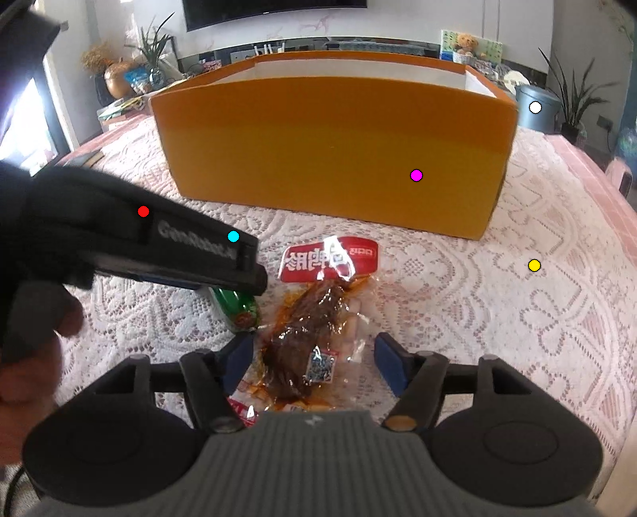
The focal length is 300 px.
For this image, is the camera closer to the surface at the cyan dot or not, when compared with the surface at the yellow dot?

Yes

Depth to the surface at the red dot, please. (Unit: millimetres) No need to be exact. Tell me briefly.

Estimated at 71mm.

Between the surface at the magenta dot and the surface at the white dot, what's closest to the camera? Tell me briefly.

Looks like the surface at the magenta dot.

